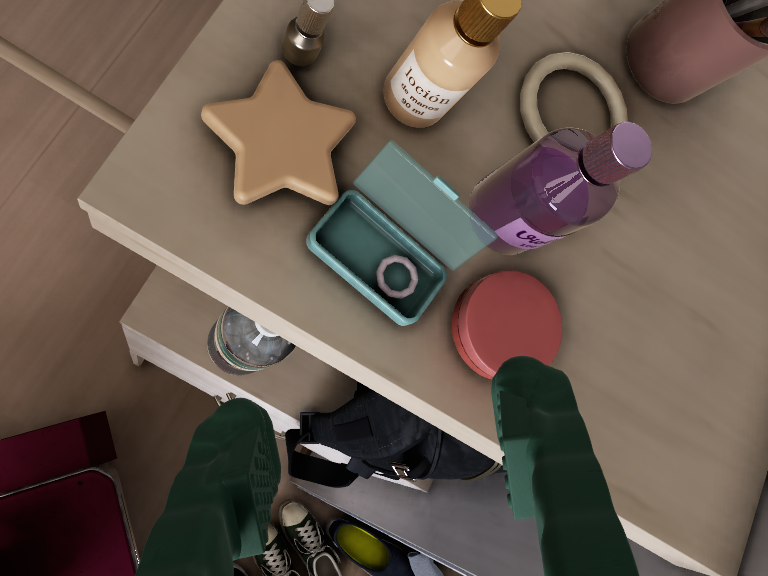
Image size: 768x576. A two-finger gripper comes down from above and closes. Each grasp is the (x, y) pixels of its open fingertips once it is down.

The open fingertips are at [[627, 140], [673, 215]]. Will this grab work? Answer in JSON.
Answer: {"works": false, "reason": "slips"}

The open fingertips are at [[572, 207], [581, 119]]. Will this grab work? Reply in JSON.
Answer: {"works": true}

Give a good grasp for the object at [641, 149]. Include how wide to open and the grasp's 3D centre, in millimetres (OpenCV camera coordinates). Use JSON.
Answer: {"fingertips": [[569, 127], [612, 207]], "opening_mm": 46, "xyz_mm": [105, -61, 340]}

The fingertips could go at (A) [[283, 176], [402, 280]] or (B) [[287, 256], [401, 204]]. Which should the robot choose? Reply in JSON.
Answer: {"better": "B", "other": "too_narrow"}

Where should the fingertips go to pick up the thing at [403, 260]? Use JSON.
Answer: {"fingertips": [[286, 257], [349, 169]]}

